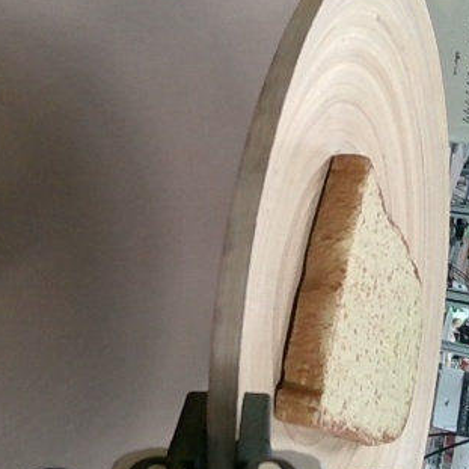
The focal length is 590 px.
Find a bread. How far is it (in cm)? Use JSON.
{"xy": [346, 386], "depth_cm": 23.6}
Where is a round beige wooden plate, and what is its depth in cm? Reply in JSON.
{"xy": [353, 85], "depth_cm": 23.8}
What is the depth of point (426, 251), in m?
0.350
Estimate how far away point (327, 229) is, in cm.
23.7
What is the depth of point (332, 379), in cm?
22.3
